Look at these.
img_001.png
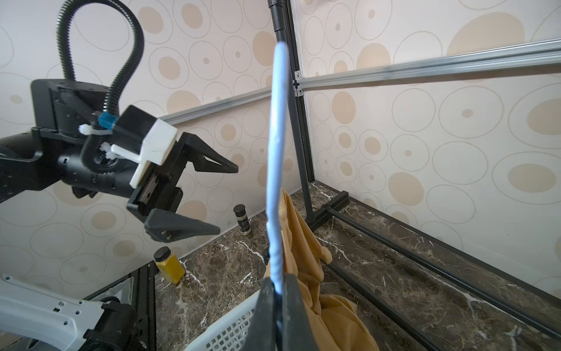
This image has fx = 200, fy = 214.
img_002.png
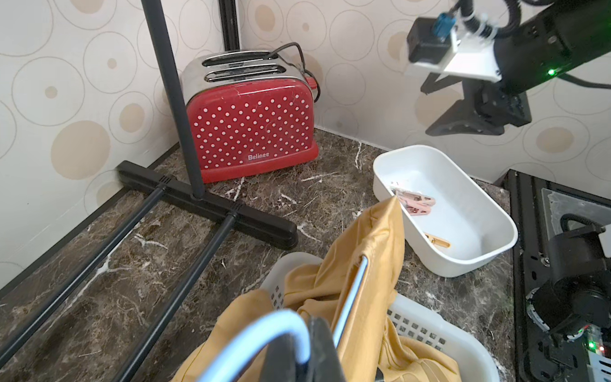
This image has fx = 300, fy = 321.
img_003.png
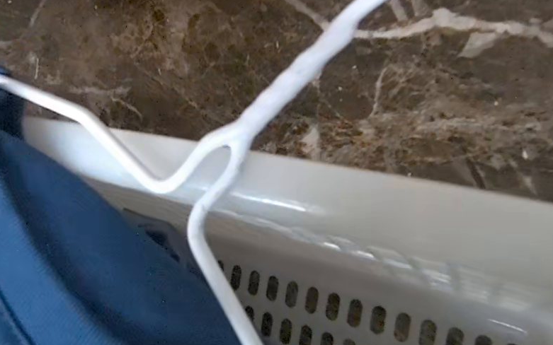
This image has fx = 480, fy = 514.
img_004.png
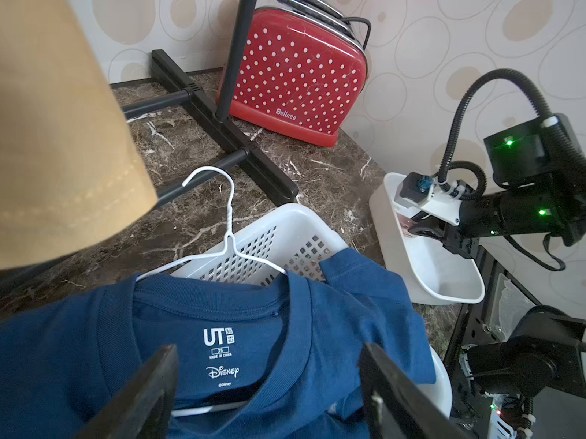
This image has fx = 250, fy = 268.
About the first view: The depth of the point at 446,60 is 0.39 m.
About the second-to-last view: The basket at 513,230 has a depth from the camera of 0.09 m.
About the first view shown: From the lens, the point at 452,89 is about 0.42 m away.
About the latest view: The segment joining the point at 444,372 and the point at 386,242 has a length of 0.22 m.
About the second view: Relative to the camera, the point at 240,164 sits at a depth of 0.62 m.
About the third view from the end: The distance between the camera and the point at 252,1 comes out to 0.71 m.
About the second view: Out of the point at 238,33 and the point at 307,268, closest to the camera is the point at 307,268.
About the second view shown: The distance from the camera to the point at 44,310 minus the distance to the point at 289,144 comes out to -0.20 m.
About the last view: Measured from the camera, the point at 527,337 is 0.36 m away.
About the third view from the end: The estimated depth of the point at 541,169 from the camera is 0.67 m.
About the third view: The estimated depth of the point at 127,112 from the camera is 0.26 m.
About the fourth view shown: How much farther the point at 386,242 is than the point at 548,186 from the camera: 0.18 m.
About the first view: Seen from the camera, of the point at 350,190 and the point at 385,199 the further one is the point at 350,190.
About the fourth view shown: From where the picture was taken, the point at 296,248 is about 0.34 m away.
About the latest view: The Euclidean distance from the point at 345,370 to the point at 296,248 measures 0.16 m.
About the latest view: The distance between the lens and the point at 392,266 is 0.46 m.
